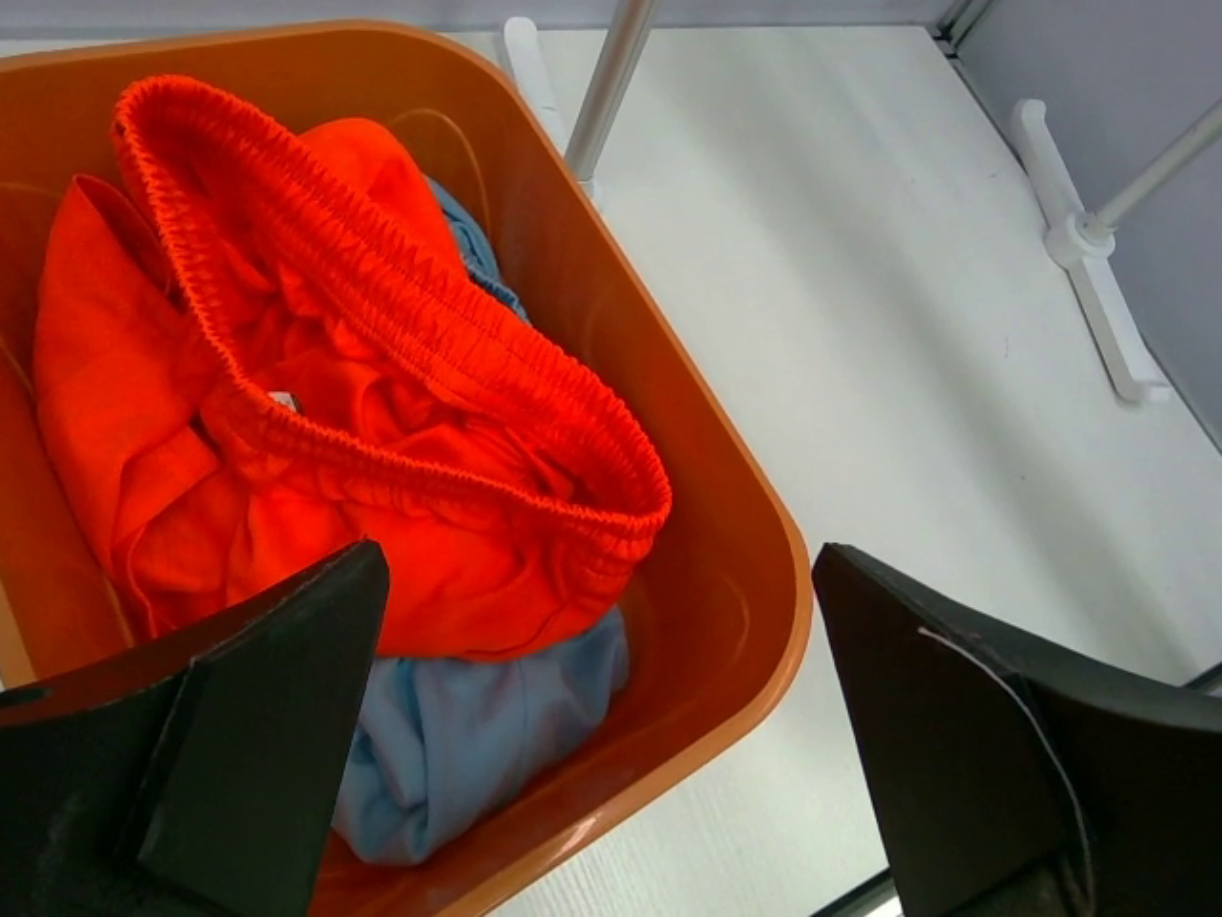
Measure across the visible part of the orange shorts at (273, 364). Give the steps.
Real size ≈ 26.3 cm
Endpoints: (37, 348), (608, 389)
Size in the image = √((608 − 37)² + (389 − 348)²) = 572 px
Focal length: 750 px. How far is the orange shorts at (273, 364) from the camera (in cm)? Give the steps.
Distance = focal length × real size / size in the image = 750 × 26.3 / 572 = 34.5 cm
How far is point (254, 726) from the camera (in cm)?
9.4
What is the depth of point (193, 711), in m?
0.080
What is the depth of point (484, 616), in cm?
35.5
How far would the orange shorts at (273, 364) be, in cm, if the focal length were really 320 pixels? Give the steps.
Distance = focal length × real size / size in the image = 320 × 26.3 / 572 = 14.7 cm
